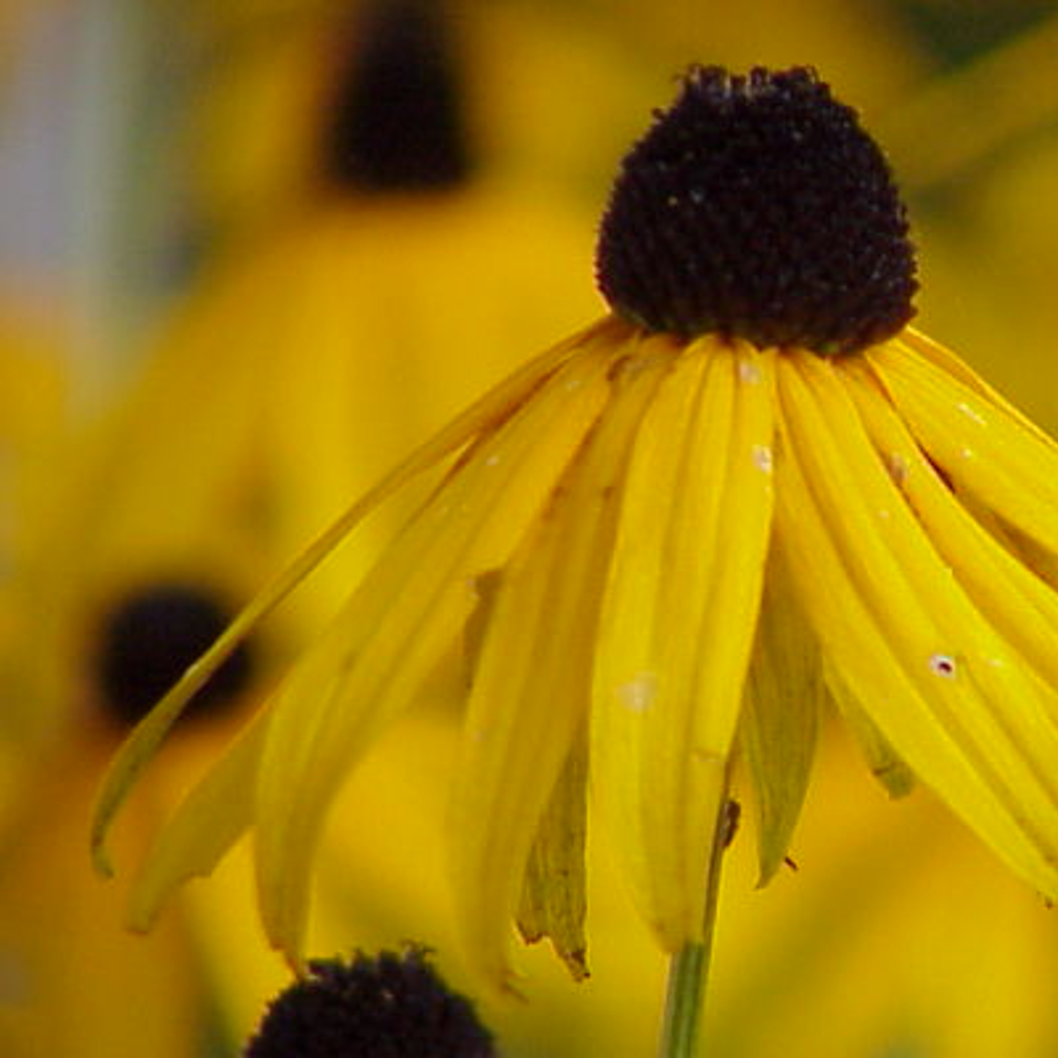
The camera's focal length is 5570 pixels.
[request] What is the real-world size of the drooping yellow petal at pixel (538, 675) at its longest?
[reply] about 3.0cm
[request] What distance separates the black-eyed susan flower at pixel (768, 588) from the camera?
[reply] about 27.8cm
